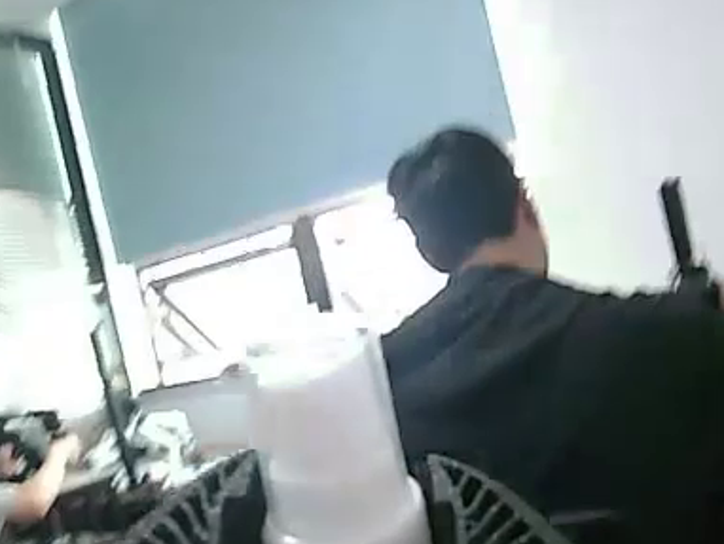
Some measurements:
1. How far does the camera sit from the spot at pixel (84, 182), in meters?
~3.751 meters
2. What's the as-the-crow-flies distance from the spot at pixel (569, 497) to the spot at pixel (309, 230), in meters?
~2.060 meters
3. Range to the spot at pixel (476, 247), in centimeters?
~124.7 centimeters
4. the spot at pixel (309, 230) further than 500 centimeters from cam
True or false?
False
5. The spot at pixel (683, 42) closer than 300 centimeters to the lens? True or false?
True
